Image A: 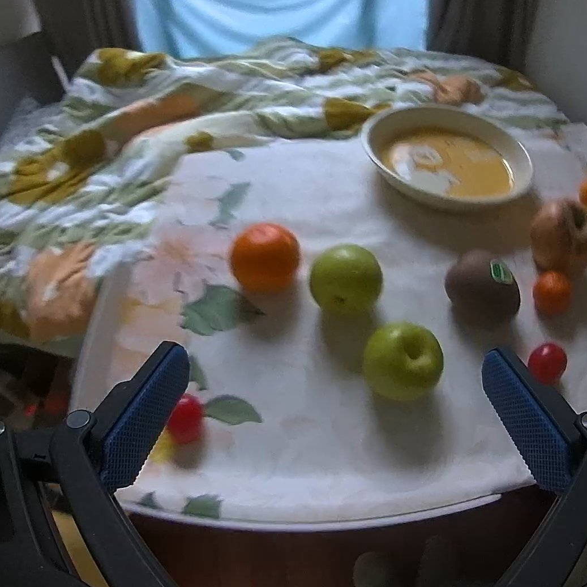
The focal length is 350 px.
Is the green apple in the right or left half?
right

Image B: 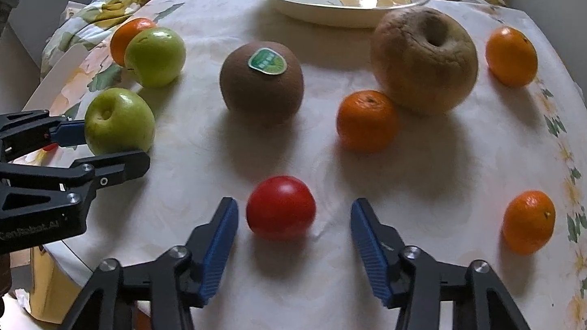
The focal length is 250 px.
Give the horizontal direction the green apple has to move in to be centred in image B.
right

